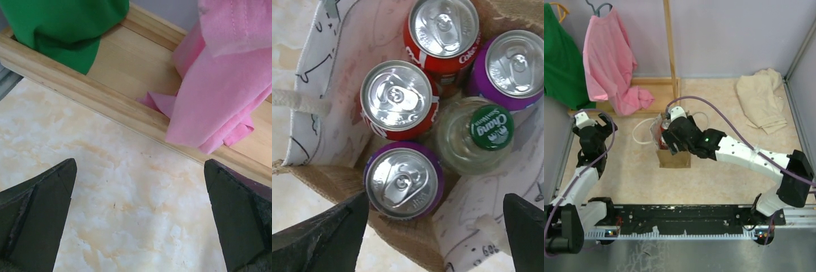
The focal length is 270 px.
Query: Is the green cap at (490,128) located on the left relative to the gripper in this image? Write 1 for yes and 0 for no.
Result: 0
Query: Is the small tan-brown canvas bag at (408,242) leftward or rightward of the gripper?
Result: left
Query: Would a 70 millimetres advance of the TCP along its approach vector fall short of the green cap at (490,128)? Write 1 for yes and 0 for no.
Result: 0
